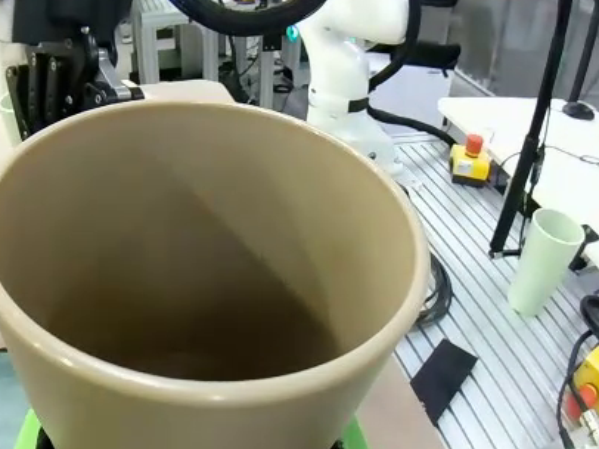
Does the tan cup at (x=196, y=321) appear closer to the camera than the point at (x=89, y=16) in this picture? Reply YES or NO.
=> YES.
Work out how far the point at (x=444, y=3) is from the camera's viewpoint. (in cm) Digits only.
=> 281.3
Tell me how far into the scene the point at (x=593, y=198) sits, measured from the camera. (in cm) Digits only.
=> 100.5
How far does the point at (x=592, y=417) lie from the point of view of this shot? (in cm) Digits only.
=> 57.3
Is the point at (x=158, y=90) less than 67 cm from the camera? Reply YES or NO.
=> NO.
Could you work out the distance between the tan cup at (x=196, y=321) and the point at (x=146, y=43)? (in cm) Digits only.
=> 234.9
